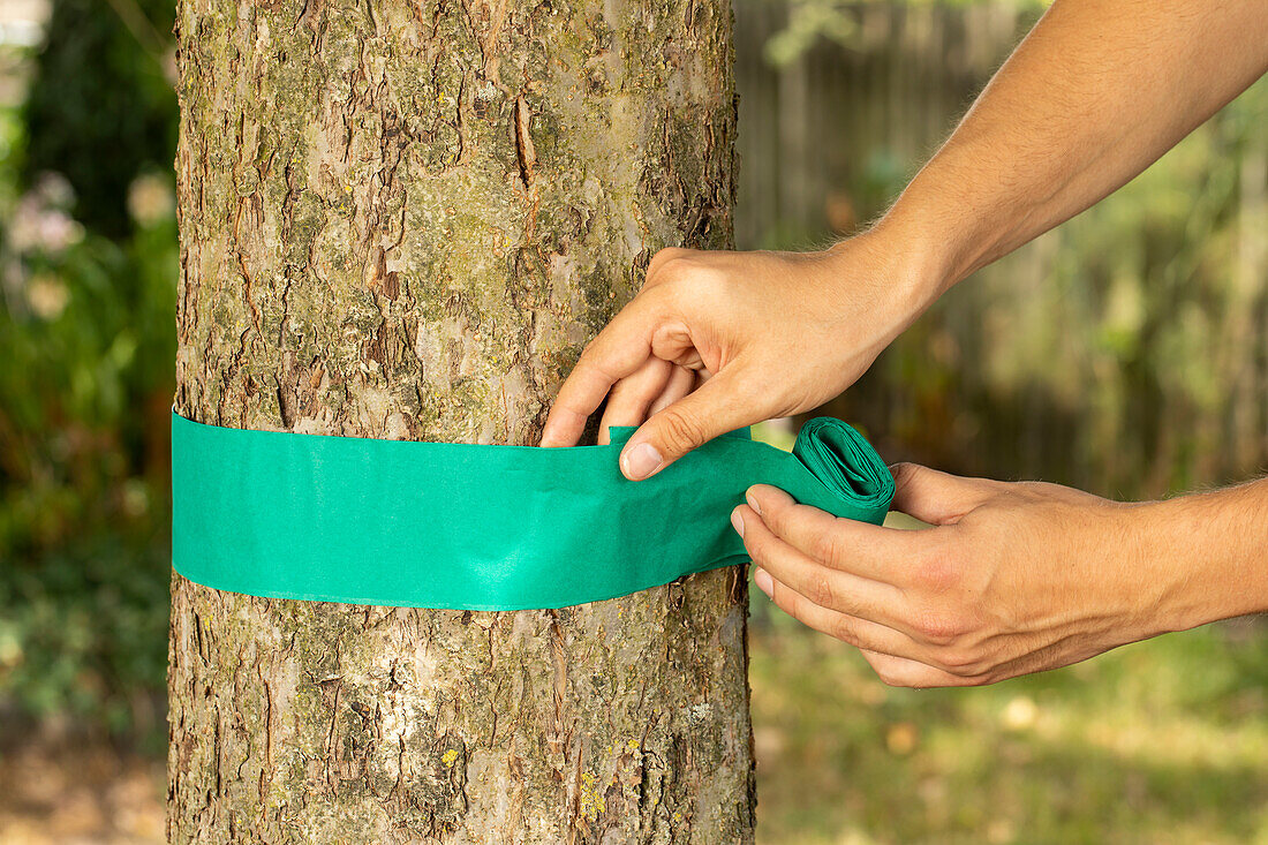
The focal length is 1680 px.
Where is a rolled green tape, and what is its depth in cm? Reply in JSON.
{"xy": [481, 515], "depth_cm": 62.6}
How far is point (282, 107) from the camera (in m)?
0.635
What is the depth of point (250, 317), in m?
0.648
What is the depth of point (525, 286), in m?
0.641
